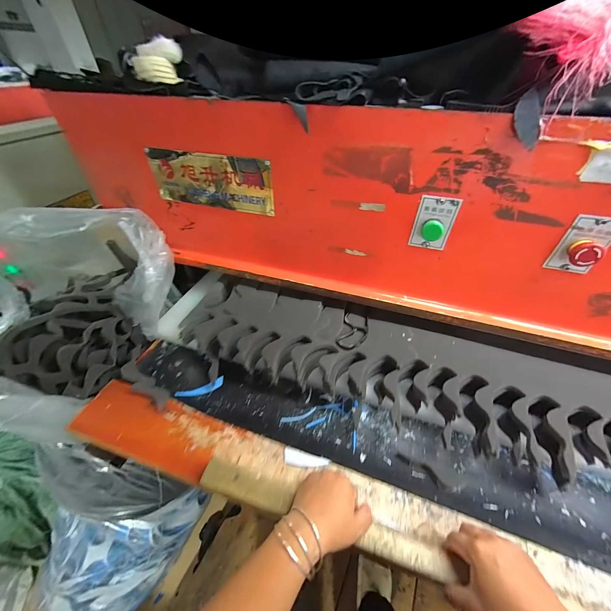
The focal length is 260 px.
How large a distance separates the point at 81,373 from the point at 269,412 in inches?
16.19

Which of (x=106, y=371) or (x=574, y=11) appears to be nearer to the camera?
(x=574, y=11)

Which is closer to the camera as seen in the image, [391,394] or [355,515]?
[355,515]

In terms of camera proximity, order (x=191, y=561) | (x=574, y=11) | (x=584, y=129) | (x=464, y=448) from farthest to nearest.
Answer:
1. (x=191, y=561)
2. (x=464, y=448)
3. (x=584, y=129)
4. (x=574, y=11)

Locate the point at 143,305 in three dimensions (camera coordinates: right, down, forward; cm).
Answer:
(-36.8, 0.0, 59.7)

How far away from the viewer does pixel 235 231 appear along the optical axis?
0.589 metres

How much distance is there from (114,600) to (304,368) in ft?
3.441

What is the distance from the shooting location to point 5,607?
88.5 cm

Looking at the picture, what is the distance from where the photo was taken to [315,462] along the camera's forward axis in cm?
45.9

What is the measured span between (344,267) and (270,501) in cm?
42.7

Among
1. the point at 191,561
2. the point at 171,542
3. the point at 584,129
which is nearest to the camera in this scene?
the point at 584,129

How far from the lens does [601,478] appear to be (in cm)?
46.2

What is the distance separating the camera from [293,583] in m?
0.278

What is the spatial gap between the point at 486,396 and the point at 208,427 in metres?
0.509

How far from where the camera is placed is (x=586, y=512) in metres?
0.422

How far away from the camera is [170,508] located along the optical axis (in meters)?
0.817

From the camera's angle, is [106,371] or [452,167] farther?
[106,371]

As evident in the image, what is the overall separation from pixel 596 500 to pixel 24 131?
1684 mm

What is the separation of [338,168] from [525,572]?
57.3 centimetres

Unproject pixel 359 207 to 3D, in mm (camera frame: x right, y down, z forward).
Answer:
(96, -177, 473)

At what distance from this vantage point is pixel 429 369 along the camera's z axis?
502 millimetres

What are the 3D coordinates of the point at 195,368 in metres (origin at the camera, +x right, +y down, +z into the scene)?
(-0.254, 0.146, 0.609)

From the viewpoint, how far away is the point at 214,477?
0.407m
